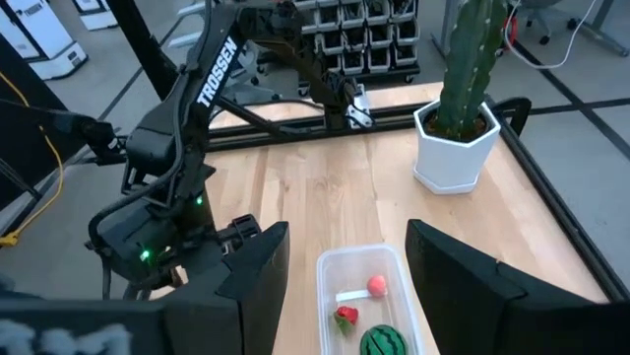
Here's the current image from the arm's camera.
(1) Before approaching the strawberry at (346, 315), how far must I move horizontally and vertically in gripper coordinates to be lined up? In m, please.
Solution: Right by 0.033 m, down by 0.288 m.
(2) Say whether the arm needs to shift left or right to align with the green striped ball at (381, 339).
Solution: Right.
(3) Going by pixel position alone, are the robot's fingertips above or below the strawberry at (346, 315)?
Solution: Above.
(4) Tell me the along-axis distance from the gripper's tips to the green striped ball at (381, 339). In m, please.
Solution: Around 0.211 m.
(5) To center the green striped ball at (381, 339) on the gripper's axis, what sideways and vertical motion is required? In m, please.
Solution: Right by 0.071 m, down by 0.275 m.
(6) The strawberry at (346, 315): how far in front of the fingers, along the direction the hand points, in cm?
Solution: Around 26.6 cm.
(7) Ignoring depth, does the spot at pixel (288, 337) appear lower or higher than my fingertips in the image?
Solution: Lower.
